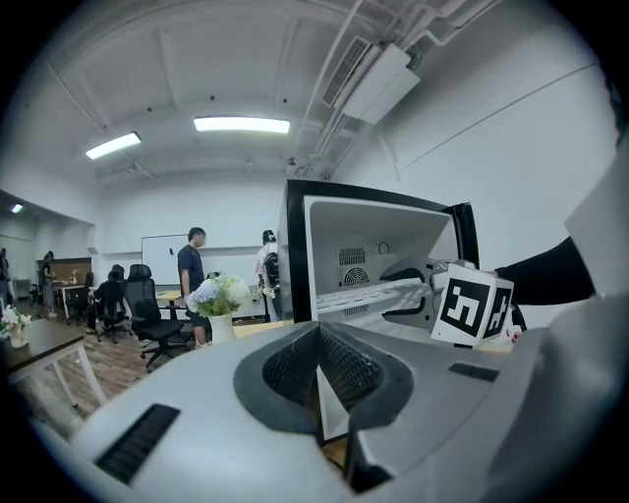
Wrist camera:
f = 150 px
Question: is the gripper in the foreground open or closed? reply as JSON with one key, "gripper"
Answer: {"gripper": "open"}

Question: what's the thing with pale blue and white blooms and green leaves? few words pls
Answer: a bunch of flowers in a white vase

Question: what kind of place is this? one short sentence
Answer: It's an indoor office or lab-like room with white walls and a wood-look floor.

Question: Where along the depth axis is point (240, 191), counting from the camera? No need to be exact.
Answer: 269 cm

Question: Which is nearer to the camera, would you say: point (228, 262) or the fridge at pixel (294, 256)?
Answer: the fridge at pixel (294, 256)

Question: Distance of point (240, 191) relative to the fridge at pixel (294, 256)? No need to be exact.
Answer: 316 cm

